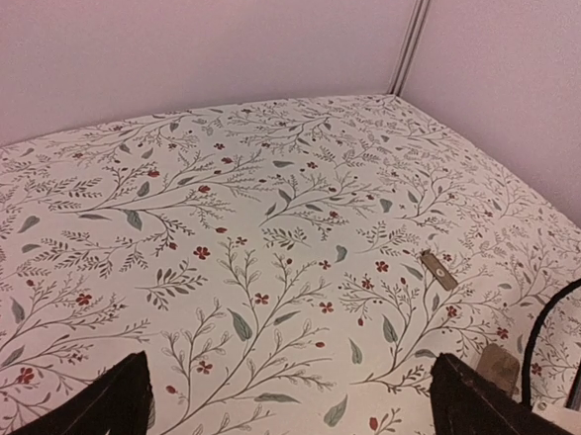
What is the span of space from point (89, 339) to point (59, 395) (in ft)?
0.18

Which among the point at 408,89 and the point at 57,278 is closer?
the point at 57,278

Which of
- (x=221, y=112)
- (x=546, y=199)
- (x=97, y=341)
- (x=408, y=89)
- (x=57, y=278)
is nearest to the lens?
(x=97, y=341)

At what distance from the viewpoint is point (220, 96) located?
604 mm

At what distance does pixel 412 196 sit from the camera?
49.6 cm

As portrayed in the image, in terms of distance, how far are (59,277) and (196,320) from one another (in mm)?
143

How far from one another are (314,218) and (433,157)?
0.35 metres

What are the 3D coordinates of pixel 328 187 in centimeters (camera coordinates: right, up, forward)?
(5.2, 4.2, 46.7)

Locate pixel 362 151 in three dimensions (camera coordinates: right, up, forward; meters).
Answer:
(0.125, 0.114, 0.569)

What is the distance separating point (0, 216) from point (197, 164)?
27.2 centimetres

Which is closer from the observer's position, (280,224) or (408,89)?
(280,224)

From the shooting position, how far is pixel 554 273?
0.42 metres

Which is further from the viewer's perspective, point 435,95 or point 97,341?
point 435,95

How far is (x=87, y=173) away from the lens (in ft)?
1.27

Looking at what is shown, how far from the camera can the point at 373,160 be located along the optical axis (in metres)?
0.55

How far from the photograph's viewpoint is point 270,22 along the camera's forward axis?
56.2 centimetres

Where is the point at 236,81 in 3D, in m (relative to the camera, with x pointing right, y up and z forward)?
(-0.104, 0.260, 0.605)

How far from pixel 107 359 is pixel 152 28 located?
0.47 meters

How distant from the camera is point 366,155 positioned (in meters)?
0.56

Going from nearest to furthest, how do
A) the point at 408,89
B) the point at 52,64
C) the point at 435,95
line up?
the point at 52,64 → the point at 435,95 → the point at 408,89

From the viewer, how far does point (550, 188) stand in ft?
2.09

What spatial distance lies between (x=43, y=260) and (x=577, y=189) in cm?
97.0

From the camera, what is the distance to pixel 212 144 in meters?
0.49
